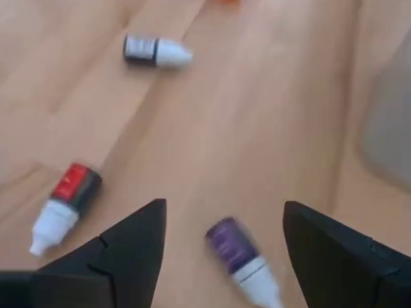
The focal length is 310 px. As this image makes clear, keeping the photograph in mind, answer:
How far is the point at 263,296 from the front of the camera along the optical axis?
5.54 inches

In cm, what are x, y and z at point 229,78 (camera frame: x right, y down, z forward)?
(1.8, -5.7, 23.1)

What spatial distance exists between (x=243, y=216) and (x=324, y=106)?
0.11 m

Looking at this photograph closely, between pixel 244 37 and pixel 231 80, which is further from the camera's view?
pixel 244 37

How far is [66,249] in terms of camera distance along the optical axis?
0.508 ft

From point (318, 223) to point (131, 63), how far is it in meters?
0.19

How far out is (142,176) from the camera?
18.1cm

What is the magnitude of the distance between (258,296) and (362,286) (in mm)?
88

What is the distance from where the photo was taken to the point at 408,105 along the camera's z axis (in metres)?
0.16

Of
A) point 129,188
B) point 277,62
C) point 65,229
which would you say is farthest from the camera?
point 277,62

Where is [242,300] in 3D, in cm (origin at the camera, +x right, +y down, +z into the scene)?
(1.8, 7.3, 15.1)

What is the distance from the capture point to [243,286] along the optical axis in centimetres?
14.4

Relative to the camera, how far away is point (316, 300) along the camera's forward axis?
0.269 ft

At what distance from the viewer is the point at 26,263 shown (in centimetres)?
14.9

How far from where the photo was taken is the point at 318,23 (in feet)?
0.92

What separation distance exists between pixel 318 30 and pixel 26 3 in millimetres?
250

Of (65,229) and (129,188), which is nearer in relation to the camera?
(65,229)

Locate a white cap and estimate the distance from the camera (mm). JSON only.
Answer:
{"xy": [259, 284], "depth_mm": 141}
